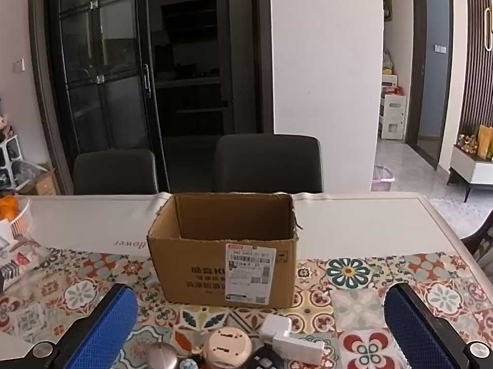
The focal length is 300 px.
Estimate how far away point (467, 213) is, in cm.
206.0
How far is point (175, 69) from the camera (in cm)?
333.9
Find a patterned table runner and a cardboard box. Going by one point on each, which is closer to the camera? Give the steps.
Patterned table runner: at (338, 294), depth ~ 52.9 cm
Cardboard box: at (219, 248), depth ~ 44.5 cm
Compare the depths: 44.5 < 52.9
Closer to the camera: cardboard box
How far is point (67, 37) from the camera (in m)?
1.468
